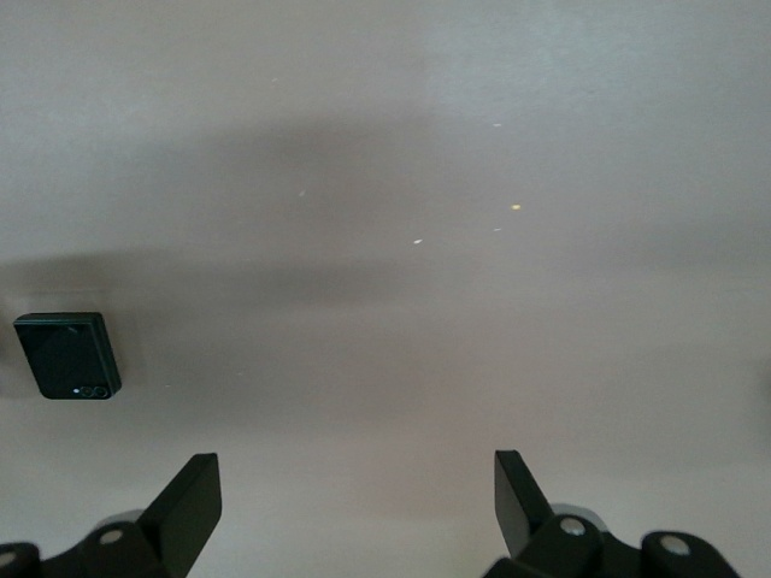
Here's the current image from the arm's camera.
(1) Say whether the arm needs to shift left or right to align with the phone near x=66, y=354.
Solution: left
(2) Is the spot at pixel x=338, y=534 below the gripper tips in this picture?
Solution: yes
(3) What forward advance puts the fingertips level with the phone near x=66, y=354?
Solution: 24.9 centimetres
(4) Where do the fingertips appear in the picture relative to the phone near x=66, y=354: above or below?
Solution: below
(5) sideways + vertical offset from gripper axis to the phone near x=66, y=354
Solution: left by 27.4 centimetres, down by 2.6 centimetres
